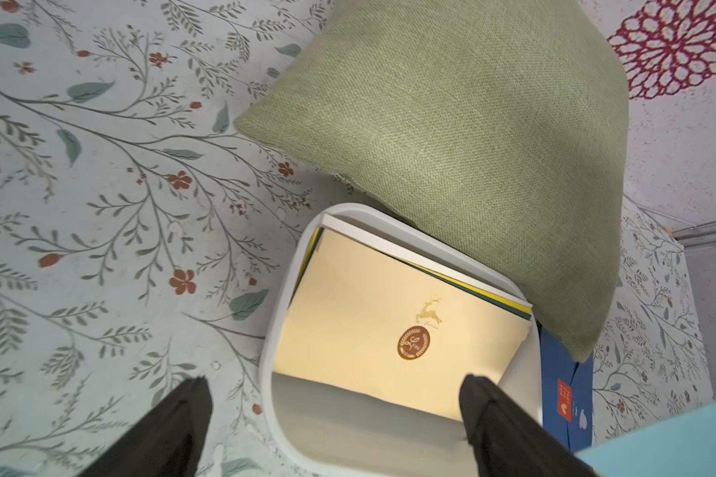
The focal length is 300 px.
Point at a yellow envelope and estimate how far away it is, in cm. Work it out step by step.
Position in the image: (387, 334)
Opposite edges: (374, 396), (428, 274)
Apparent span = √((428 - 374)² + (396 - 274)²) = 133 px
Physical span ≈ 9.6 cm
Distance = focal length × physical span / apparent span = 300 × 9.6 / 133 = 21.7 cm
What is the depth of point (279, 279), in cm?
25.4
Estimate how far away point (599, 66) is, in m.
0.304
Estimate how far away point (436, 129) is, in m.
0.213
